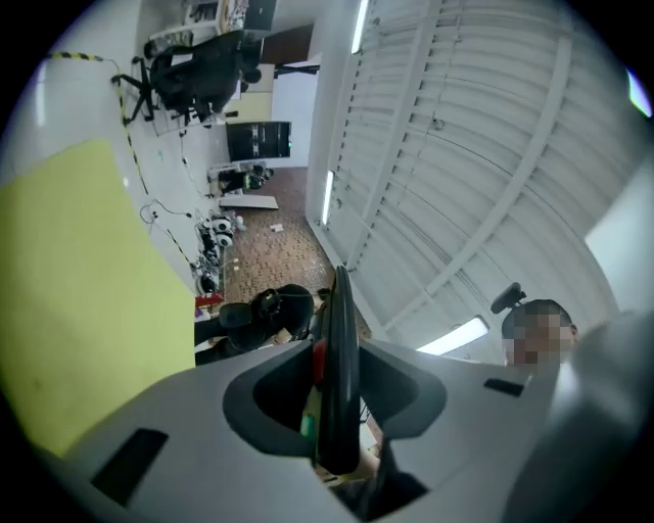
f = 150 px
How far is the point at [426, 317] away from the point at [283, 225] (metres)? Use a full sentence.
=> The point at [283, 225] lies at a distance from the point at [426, 317] of about 4.041 metres.
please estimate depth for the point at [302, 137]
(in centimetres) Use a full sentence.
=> The point at [302, 137] is at a depth of 645.5 centimetres.
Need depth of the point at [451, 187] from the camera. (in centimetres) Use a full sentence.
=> The point at [451, 187] lies at roughly 133.6 centimetres from the camera.
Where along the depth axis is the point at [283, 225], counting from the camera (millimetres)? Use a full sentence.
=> The z-distance from the camera to the point at [283, 225] is 4277 millimetres.
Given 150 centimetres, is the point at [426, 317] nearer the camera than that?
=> No
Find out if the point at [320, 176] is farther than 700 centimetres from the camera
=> No
